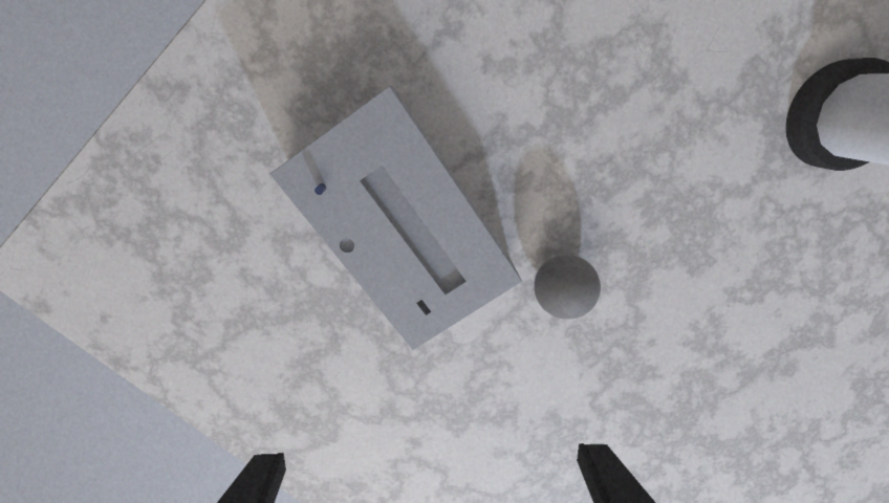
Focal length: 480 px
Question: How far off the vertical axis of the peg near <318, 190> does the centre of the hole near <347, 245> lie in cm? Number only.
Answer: 5

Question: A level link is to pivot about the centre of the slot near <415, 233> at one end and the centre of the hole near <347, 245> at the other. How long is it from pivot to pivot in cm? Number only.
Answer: 5

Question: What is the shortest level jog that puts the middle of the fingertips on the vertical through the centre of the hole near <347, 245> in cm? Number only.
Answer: 6

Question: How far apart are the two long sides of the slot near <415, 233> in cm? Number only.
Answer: 2

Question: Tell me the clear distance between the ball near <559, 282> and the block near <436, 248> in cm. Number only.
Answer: 2

